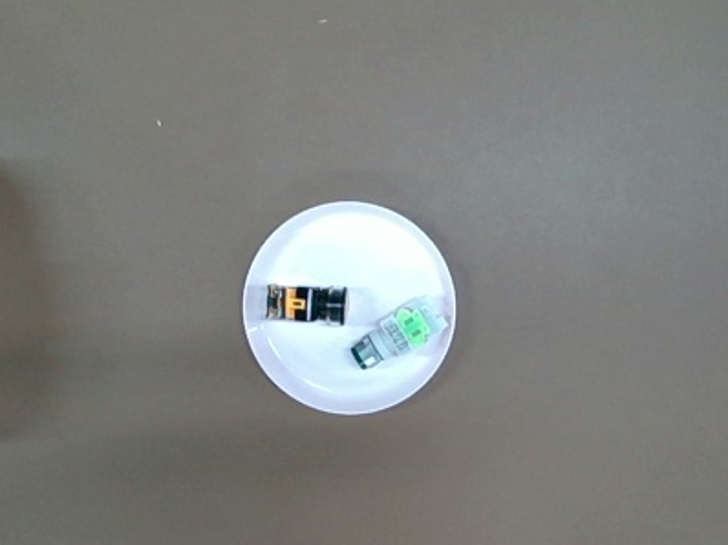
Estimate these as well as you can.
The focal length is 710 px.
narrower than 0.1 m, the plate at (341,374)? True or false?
False
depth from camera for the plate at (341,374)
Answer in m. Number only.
0.630
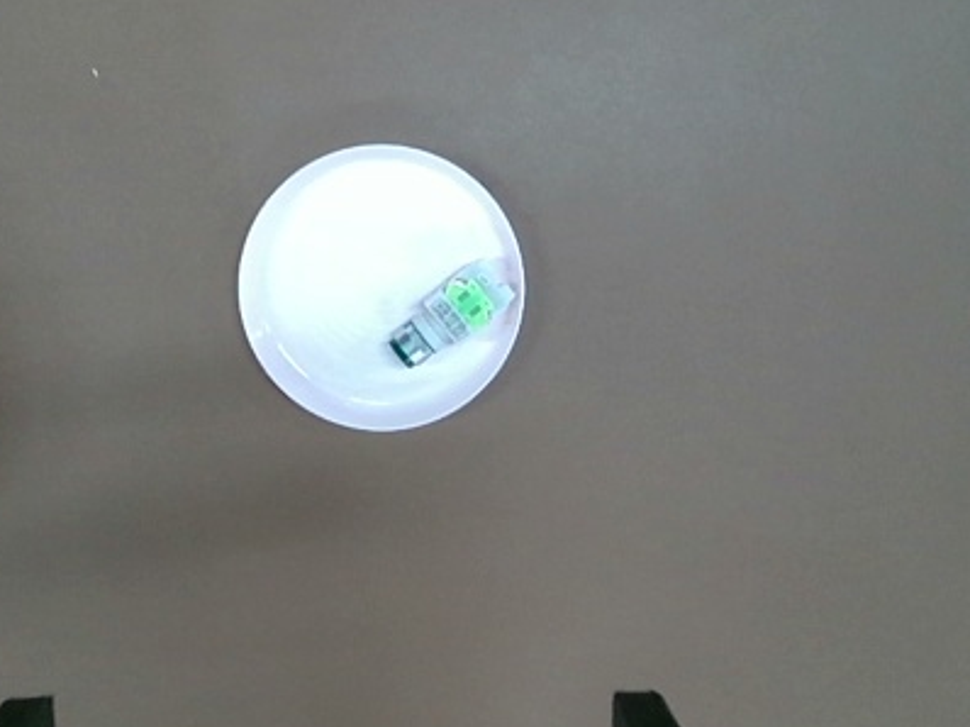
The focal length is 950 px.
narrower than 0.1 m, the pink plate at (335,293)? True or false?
False
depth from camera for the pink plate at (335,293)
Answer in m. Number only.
0.622
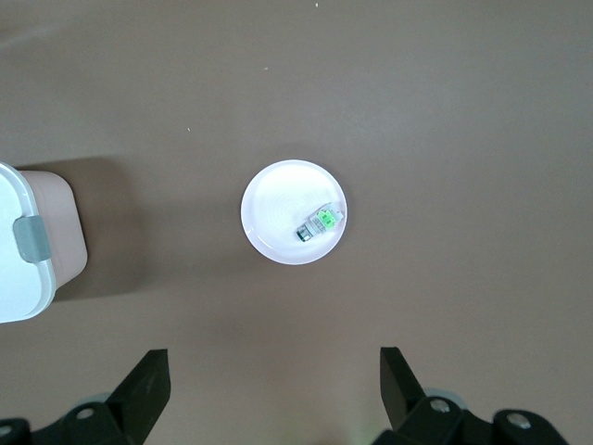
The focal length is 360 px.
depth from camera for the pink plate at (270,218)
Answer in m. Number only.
0.639
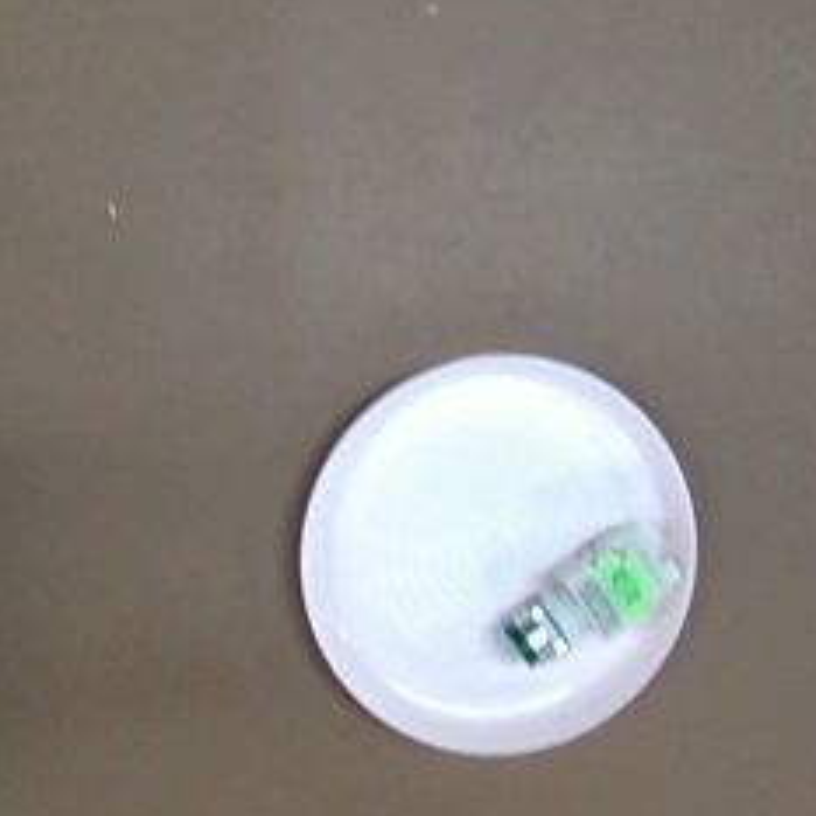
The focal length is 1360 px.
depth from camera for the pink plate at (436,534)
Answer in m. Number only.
0.628
